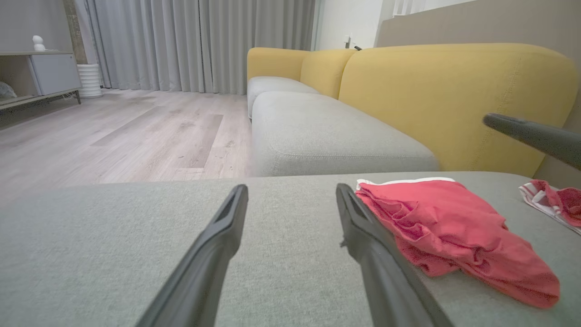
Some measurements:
Can you tell how far the yellow backrest at column 454, row 91 is from the camera?
A: 68.9cm
B: 139.4cm
C: 16.8cm
D: 34.0cm
=> A
Give the depth of the spot at pixel column 484, row 82 relative to the camera.
A: 89.5cm
B: 60.1cm
=> B
Compare the depth of the spot at pixel column 269, row 102 and the spot at pixel column 414, row 215. Which is farther?
A: the spot at pixel column 269, row 102
B: the spot at pixel column 414, row 215
=> A
Is the spot at pixel column 232, row 125 or is the spot at pixel column 184, row 217 the farther one from the camera?
A: the spot at pixel column 184, row 217
B: the spot at pixel column 232, row 125
=> B
